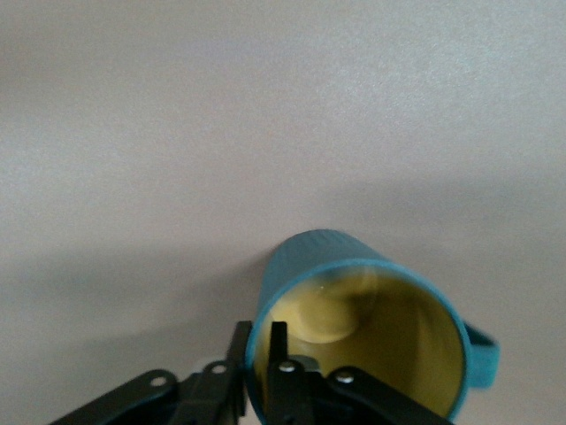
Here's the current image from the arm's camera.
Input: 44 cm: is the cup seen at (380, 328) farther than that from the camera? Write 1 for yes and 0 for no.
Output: 0
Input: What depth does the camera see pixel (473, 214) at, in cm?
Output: around 22 cm
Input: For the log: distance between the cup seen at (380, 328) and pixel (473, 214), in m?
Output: around 0.09 m
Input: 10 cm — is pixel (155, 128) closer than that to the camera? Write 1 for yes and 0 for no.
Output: 0
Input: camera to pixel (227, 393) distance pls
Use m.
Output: around 0.10 m
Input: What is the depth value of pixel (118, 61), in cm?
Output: around 20 cm
